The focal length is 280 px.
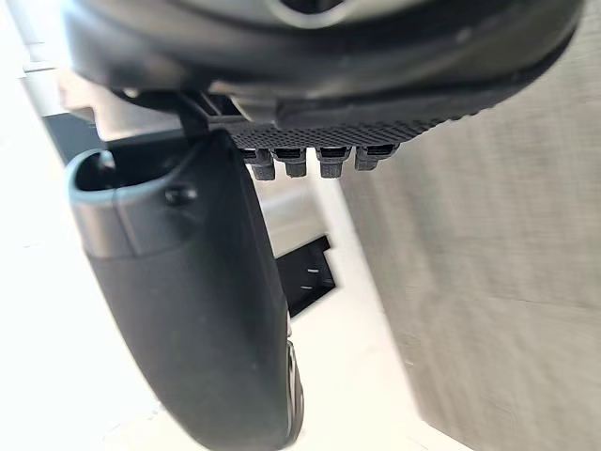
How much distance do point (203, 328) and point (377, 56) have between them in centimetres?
6.2

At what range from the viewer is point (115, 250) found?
5.1cm

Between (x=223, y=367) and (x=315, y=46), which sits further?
(x=223, y=367)

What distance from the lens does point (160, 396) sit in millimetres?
64

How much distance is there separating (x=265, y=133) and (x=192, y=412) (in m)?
0.073

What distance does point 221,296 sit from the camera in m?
0.061

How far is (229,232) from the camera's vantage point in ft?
0.202

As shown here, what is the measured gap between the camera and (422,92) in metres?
0.051

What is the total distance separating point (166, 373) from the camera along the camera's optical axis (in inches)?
2.44

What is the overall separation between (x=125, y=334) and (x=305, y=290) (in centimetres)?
49.8

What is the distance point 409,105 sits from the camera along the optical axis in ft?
0.180

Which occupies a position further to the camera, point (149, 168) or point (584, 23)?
point (584, 23)

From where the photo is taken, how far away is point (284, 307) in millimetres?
86

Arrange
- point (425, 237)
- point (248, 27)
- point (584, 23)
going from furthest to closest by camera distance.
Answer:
point (425, 237) → point (584, 23) → point (248, 27)

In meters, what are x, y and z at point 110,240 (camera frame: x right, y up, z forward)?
(-0.034, -0.002, 0.050)

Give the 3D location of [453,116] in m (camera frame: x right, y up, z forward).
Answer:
(0.032, 0.025, 0.062)

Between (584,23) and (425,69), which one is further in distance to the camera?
(584,23)

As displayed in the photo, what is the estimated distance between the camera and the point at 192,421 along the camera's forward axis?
0.068 metres

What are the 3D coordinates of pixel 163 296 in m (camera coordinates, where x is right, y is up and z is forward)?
(-0.028, -0.013, 0.056)

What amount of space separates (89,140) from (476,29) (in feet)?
2.552

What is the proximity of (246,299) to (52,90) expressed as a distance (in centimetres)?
79.1

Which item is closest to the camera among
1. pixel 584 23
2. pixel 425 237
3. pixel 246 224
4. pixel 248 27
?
pixel 248 27

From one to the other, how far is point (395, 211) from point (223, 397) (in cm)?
80.9
